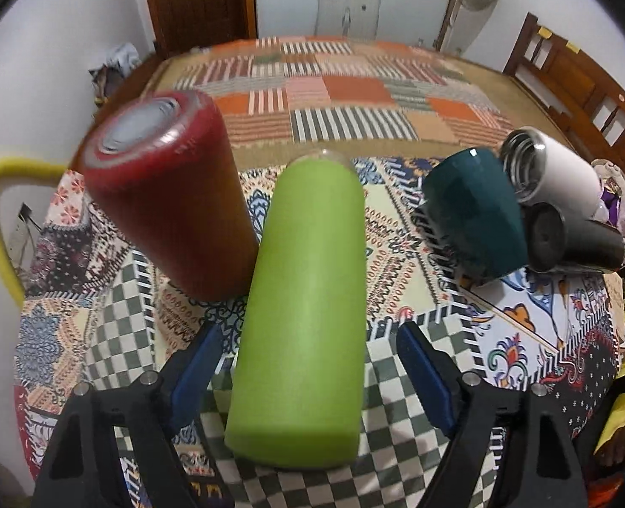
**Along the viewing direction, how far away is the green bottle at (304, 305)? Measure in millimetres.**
I'd say 105 millimetres.

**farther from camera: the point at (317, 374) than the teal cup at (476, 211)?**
no

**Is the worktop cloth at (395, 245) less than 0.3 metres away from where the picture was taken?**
yes

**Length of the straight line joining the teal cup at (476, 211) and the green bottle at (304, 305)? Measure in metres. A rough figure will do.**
Just about 0.13 metres.

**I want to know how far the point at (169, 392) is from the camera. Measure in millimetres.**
Somewhere near 64 millimetres.

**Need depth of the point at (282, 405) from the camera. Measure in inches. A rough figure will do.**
I'd estimate 3 inches.

